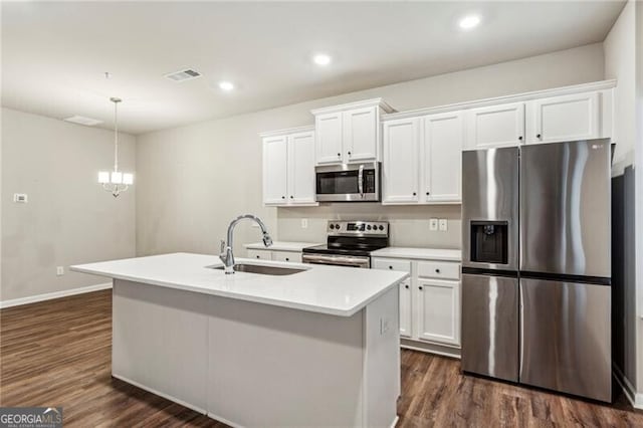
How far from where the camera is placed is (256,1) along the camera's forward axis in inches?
92.3

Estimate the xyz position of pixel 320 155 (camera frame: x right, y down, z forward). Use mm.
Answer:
(-6, -644, 3879)

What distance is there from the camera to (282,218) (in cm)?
466

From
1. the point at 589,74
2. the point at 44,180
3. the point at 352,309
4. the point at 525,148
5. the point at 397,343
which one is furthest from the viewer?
the point at 44,180

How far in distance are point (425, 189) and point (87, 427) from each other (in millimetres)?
3084

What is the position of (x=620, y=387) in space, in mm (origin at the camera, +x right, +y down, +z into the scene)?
(2135, 1238, 2529)

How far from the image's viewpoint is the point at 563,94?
2.78m

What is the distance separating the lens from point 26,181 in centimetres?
491

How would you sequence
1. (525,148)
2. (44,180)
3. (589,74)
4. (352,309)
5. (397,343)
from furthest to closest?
(44,180)
(589,74)
(525,148)
(397,343)
(352,309)

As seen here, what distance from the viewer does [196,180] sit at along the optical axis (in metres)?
5.50

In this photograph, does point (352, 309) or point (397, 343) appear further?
point (397, 343)

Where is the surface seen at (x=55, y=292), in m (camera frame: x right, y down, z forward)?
(-3.92, 1.16, 5.22)

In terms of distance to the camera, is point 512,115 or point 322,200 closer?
point 512,115

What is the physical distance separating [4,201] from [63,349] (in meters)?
2.72

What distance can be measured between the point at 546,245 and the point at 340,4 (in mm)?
2181

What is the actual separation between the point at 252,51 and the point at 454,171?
2.08 meters

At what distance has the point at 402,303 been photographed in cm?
324

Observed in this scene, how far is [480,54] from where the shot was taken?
124 inches

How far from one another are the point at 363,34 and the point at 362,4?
15.7 inches

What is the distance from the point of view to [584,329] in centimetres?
236

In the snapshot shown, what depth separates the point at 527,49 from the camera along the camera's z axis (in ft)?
10.0

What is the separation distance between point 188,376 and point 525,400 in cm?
224

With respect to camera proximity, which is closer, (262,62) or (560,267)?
(560,267)
